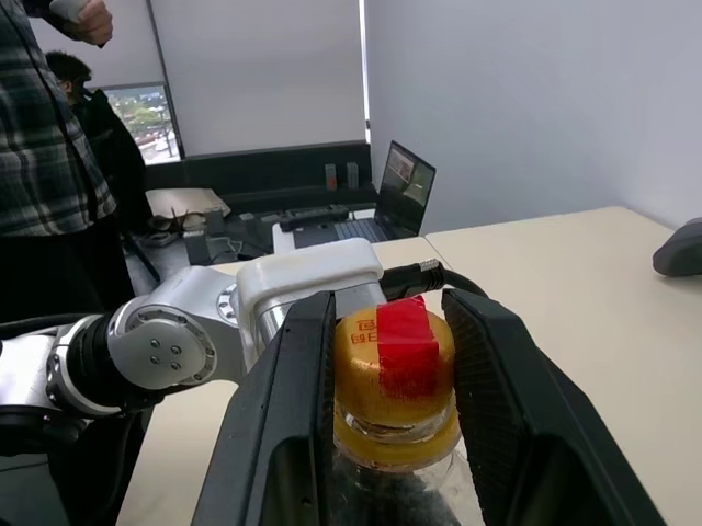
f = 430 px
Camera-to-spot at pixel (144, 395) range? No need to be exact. around 0.26 m
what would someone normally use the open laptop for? it's normally used for computer work like typing, browsing or running programs.
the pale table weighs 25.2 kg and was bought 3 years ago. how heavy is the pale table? the pale table weighs 25.2 kg.
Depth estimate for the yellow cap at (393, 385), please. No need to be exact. around 0.09 m
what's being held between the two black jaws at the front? a clear jar with a yellow lid
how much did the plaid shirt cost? i can't tell what the shirt cost from a photo.
